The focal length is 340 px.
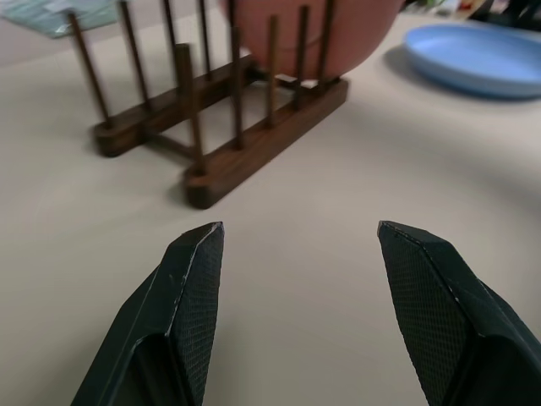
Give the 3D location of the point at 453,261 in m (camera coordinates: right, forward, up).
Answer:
(0.040, 0.072, -0.012)

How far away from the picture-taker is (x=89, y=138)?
0.896 feet

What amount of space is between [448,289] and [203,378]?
0.057 metres

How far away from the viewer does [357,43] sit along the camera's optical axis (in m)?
0.274

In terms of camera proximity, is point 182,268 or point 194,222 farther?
point 194,222

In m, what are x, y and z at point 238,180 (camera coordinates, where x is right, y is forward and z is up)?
(-0.022, 0.233, 0.017)

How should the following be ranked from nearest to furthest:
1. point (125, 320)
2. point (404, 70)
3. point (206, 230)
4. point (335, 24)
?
point (125, 320) → point (206, 230) → point (335, 24) → point (404, 70)

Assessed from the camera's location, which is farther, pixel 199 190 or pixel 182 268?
pixel 199 190

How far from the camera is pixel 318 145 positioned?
281mm

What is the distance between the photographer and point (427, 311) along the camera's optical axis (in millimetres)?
74

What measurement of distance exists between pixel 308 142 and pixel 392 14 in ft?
0.380

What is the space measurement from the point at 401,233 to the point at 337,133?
219mm

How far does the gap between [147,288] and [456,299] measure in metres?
0.061

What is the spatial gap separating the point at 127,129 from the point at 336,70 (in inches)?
7.43

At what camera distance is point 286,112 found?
27.6 cm

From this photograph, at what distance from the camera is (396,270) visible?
9.4cm

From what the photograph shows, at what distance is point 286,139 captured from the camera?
0.882ft

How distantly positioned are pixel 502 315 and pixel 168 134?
0.870ft

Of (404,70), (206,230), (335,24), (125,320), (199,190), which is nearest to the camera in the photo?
(125,320)

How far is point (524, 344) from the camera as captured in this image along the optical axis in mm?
57

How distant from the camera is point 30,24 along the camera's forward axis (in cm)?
48.3

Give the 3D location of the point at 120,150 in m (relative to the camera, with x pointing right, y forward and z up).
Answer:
(-0.115, 0.255, 0.041)
